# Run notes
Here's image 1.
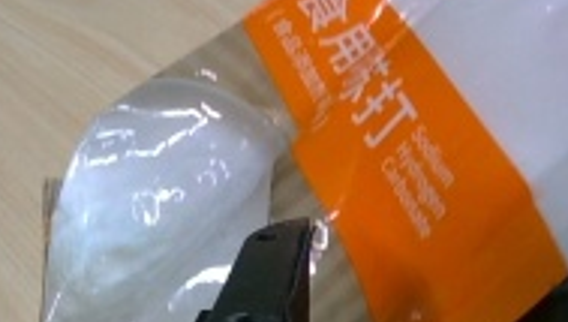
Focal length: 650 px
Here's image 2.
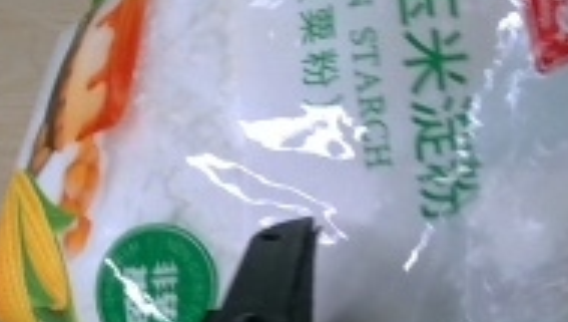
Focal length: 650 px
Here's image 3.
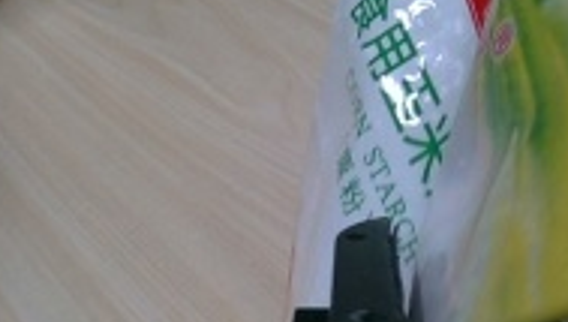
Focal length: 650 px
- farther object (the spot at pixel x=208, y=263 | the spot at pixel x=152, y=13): the spot at pixel x=152, y=13
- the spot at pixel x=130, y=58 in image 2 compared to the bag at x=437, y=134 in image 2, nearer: the bag at x=437, y=134 in image 2
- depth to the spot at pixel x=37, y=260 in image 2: 13.8 centimetres
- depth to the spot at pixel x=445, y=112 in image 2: 9.0 centimetres
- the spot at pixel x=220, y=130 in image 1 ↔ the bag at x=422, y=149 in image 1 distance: 5.4 centimetres
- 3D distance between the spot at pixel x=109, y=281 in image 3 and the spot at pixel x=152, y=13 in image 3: 15.7 centimetres
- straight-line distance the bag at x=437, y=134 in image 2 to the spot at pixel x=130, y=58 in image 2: 6.5 centimetres
